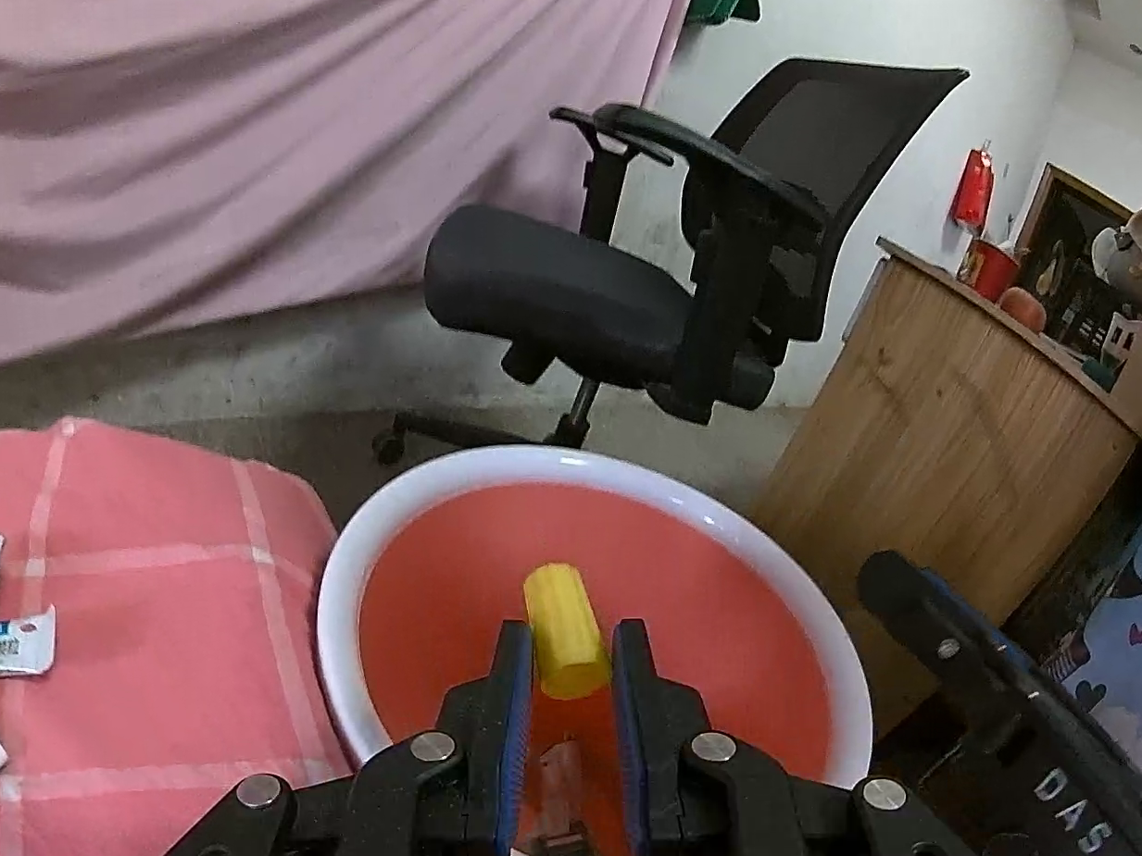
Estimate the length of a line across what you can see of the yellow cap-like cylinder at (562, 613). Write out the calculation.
True size ~ 3.1 cm
Opposite edges: (554, 562), (578, 699)
Apparent size = sqrt((578 - 554)**2 + (699 - 562)**2) = 139 px
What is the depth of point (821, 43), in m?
1.034
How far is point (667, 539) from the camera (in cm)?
36.5
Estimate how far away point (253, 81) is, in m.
0.580
